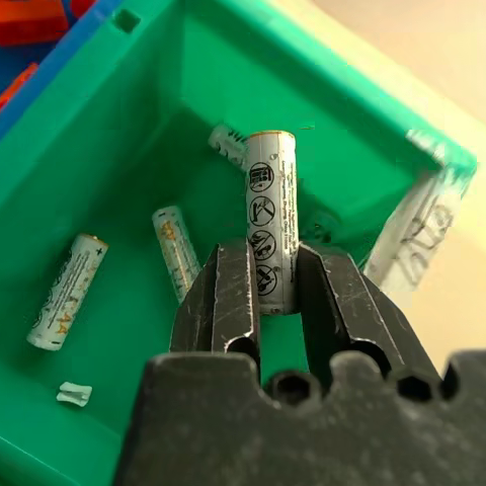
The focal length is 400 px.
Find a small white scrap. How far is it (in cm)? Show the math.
Location: (76, 394)
Edge pixels: (60, 390), (89, 397)
Span in pixels = sqrt((89 - 60)^2 + (397 - 390)^2) = 30 px
True span: about 1.3 cm
Depth = focal length * true span / span in pixels = 400 * 1.3 / 30 = 17.3 cm
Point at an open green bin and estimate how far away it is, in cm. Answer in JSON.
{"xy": [330, 120], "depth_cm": 14.5}
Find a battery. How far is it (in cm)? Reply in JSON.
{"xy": [270, 218], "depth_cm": 10.6}
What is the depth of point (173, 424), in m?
0.05
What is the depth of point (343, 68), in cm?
13.2
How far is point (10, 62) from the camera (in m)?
0.20
